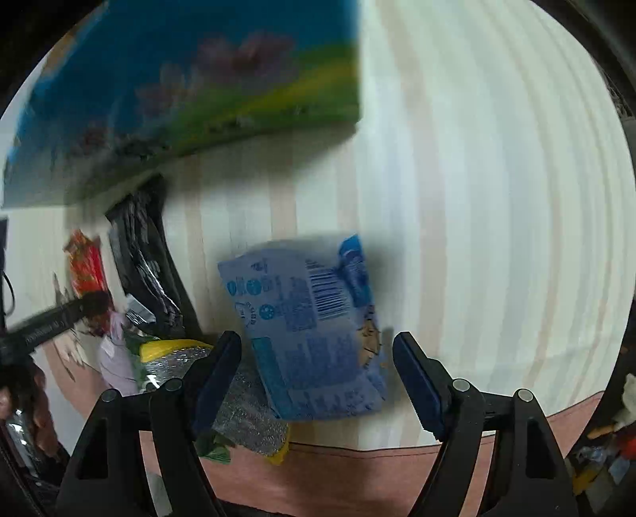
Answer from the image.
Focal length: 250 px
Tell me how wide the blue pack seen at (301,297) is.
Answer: 7 centimeters.
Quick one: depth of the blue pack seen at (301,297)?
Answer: 12 centimeters.
